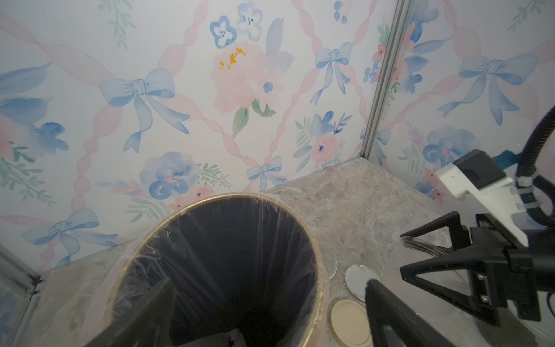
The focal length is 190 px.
Question: What distance separates point (305,72) from the camera? Use a full sentence.
Answer: Measured from the camera, point (305,72) is 0.602 m away.

Question: Is point (485,87) or is point (458,319) the farther one from the camera? Use a full sentence.
Answer: Comparing point (458,319) and point (485,87), the more distant object is point (485,87).

Question: Tell me how far into the scene point (409,158) sits, measured from the camera. Use a full sentence.
Answer: Point (409,158) has a depth from the camera of 0.758 m.

Question: Point (146,321) to point (274,166), how far? Use a full sentence.
Answer: The 3D distance between point (146,321) and point (274,166) comes to 0.654 m.

Question: I'm wondering how far point (121,273) is from point (409,158). Use a full sentence.
Answer: Taking depth into account, point (409,158) and point (121,273) are 0.900 m apart.

